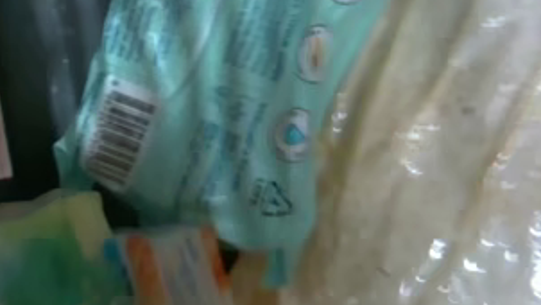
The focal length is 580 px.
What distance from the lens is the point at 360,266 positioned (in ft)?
0.526

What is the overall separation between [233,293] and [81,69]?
8.0 centimetres

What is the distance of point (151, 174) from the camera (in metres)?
0.155

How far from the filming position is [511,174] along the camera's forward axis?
154 mm

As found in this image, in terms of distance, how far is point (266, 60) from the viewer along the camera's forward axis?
0.499 ft

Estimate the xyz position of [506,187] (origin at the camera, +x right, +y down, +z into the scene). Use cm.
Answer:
(5.6, 0.9, 15.4)

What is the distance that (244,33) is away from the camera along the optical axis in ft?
0.498

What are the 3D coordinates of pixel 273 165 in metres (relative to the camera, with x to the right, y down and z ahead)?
(0.000, 0.004, 0.153)

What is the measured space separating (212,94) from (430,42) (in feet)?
0.183

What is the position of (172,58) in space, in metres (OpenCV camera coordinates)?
(-0.026, -0.024, 0.154)

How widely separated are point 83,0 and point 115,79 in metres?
0.036

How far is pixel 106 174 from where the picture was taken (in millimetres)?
152

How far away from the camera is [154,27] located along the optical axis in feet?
0.503

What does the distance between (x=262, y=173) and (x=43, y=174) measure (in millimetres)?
68

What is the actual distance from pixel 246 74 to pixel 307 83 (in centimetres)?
1.5

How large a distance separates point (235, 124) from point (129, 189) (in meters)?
0.033

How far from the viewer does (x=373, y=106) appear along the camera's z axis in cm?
15.9

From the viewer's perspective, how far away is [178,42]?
6.03 inches
